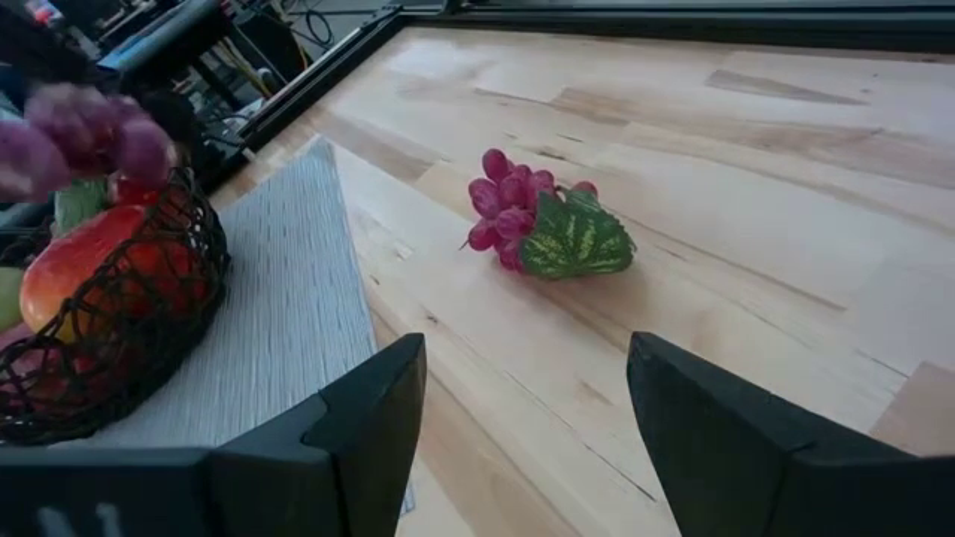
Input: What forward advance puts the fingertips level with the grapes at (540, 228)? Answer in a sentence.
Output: Looking down the gripper's axis, the fingertips are behind the grapes at (540, 228) by 14.2 centimeters.
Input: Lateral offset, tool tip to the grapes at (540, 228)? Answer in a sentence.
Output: The left/right gap between the gripper fingers and the grapes at (540, 228) measures 1.8 centimeters to the right.
